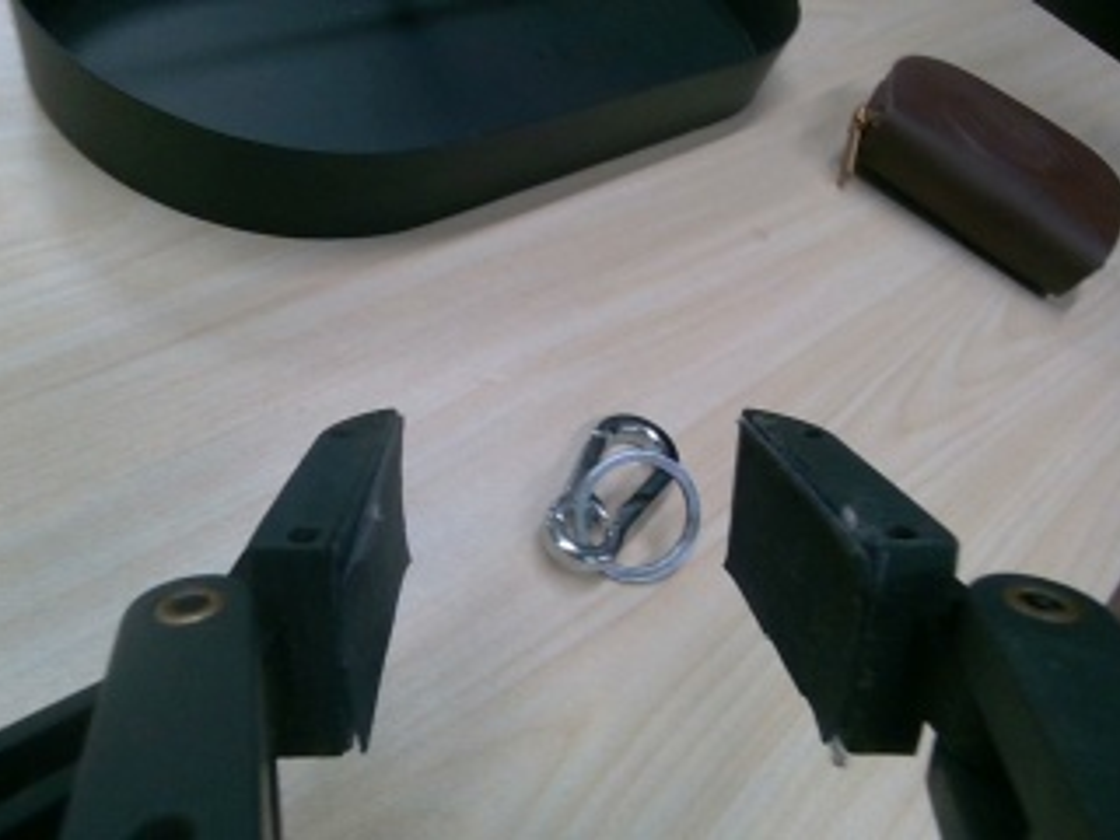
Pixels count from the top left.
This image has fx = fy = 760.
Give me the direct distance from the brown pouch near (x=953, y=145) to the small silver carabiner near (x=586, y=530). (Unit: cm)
22.4

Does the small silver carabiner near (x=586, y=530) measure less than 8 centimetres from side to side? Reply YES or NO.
YES.

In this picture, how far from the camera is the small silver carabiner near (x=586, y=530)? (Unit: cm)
17.5

